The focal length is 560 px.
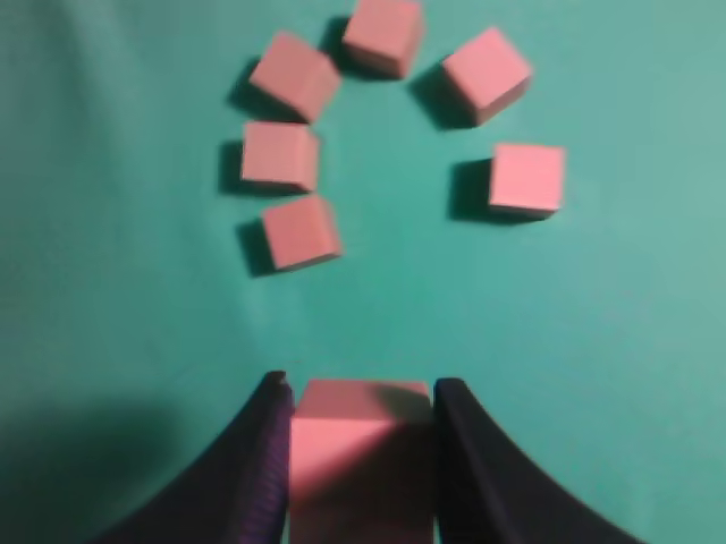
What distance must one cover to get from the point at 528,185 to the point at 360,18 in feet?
0.375

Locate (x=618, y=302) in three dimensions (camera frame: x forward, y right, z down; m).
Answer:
(0.270, 0.122, 0.024)

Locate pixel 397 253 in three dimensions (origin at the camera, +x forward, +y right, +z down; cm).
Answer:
(28.4, 1.6, 0.1)

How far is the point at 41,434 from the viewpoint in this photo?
303mm

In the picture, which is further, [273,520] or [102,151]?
[102,151]

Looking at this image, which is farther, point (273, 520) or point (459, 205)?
point (459, 205)

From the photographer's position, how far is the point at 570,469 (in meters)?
0.267

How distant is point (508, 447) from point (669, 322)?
0.216 m

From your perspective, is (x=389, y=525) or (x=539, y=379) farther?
(x=539, y=379)

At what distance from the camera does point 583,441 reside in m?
0.267

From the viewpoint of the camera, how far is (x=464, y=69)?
0.865ft

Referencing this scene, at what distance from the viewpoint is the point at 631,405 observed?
26.6 cm

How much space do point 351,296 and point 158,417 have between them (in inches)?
4.75

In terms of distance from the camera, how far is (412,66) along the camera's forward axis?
0.957 ft

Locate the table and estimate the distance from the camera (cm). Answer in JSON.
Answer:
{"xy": [591, 340], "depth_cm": 27.1}

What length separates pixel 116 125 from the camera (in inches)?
12.27

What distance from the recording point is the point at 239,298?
293mm

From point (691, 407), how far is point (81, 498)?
12.24 inches
